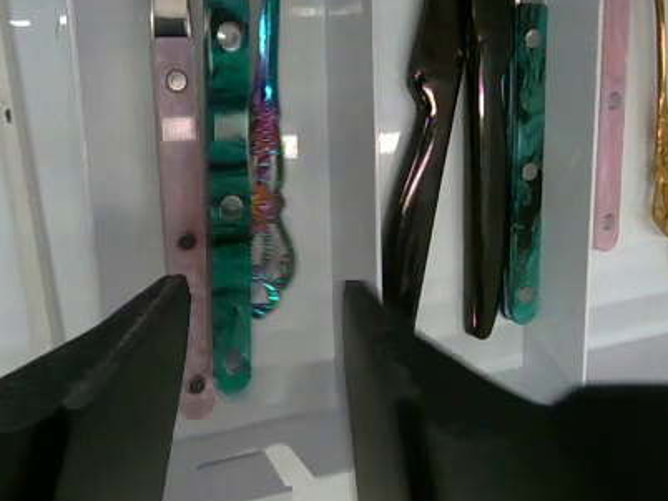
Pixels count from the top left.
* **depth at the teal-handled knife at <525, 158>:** 23cm
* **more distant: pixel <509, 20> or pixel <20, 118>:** Pixel <509, 20>
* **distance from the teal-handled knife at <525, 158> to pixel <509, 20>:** 5cm
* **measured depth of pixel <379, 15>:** 20cm
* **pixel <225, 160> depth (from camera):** 19cm
